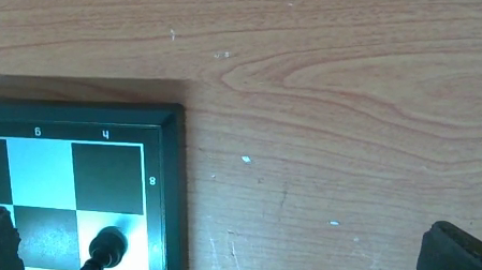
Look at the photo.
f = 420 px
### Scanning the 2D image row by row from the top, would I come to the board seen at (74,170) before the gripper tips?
Yes.

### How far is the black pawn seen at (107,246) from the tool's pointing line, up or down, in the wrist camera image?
0.069 m down.

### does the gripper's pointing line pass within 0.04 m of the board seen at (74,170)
No.

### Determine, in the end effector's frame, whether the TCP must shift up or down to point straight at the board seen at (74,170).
Down.

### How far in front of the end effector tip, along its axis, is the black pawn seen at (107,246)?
0.063 m.

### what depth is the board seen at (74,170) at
0.184 m.

